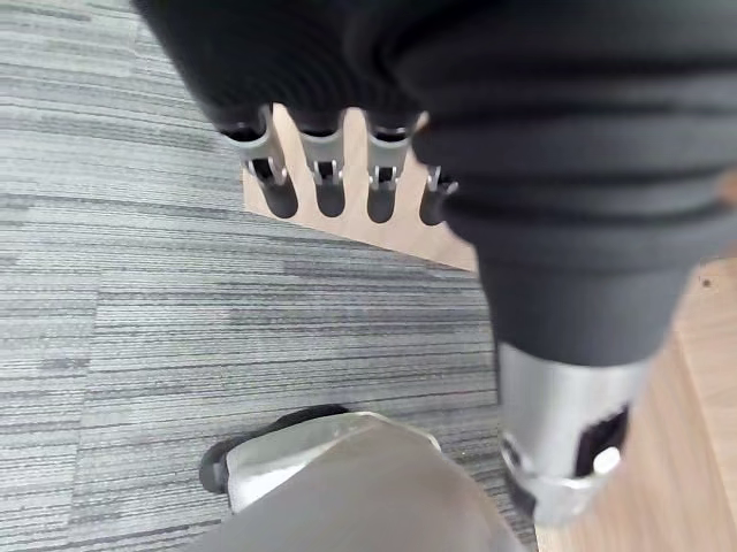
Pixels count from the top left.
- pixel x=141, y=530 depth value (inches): 14.6
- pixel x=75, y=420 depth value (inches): 15.1
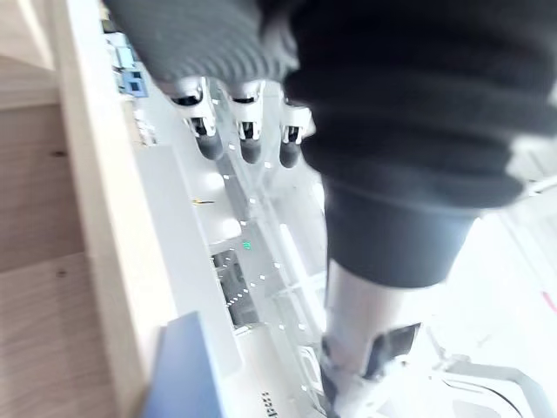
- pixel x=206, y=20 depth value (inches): 4.2
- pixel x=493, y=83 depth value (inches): 2.0
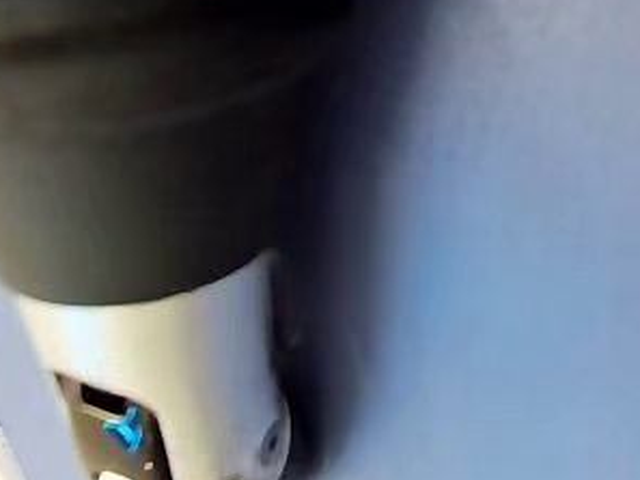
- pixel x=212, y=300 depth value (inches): 4.0
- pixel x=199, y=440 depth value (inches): 4.6
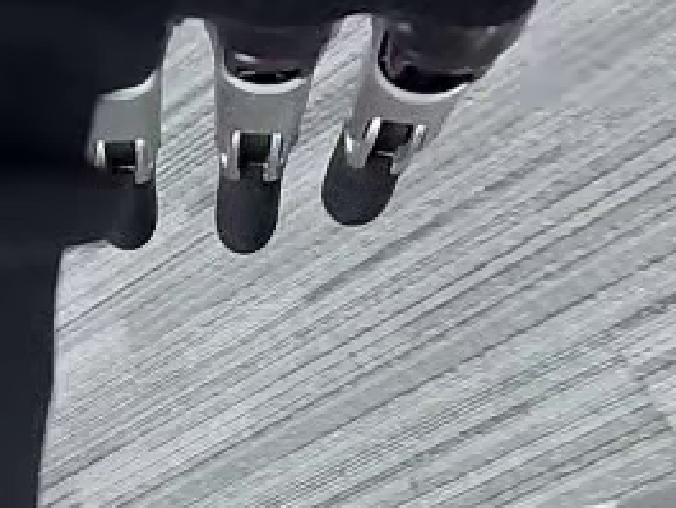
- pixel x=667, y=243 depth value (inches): 24.5
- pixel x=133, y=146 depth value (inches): 6.0
